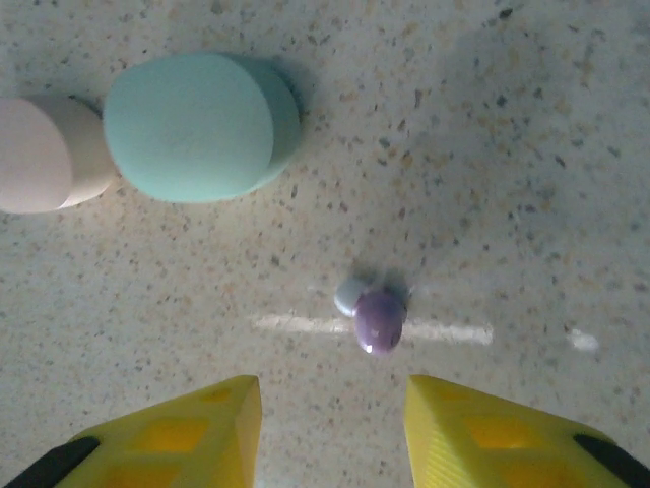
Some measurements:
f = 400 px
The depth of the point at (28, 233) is 8 inches.
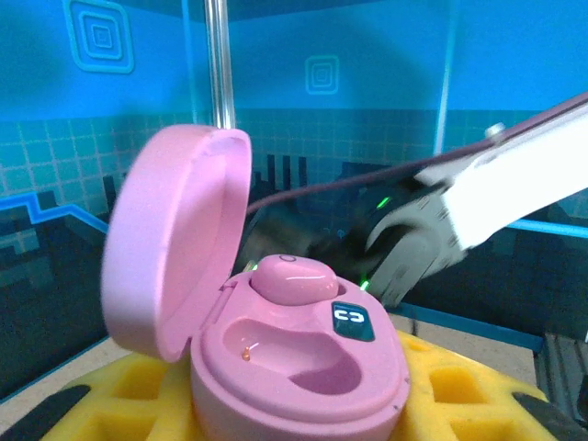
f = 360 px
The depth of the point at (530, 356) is 24 inches.
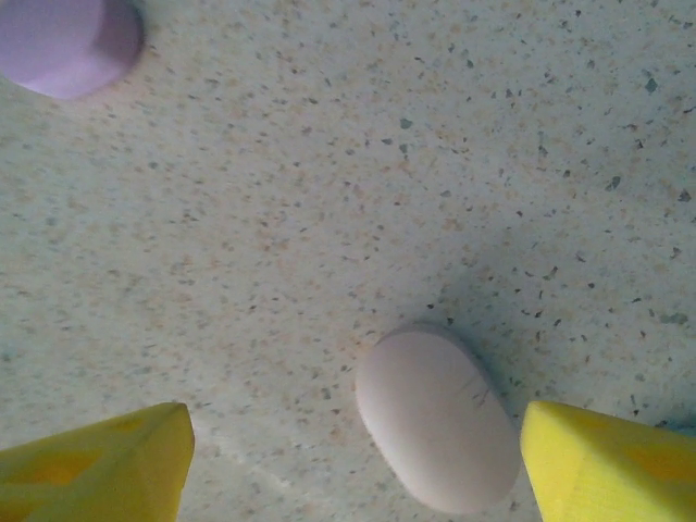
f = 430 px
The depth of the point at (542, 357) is 6 inches.
